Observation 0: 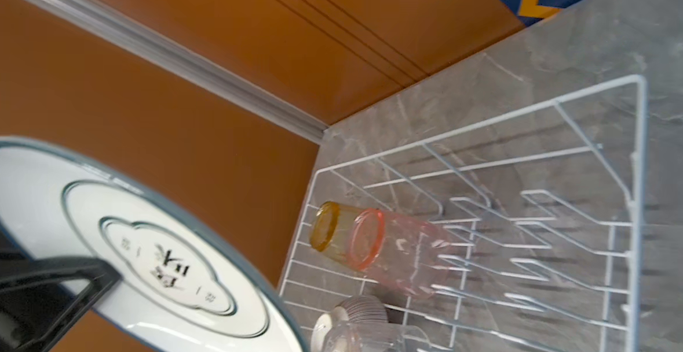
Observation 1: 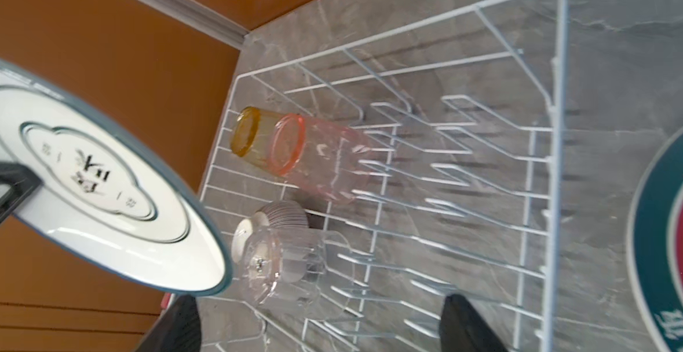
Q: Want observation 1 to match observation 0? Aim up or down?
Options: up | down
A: up
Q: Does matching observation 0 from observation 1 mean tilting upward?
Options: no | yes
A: yes
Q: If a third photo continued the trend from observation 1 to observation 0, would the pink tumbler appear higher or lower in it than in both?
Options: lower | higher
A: lower
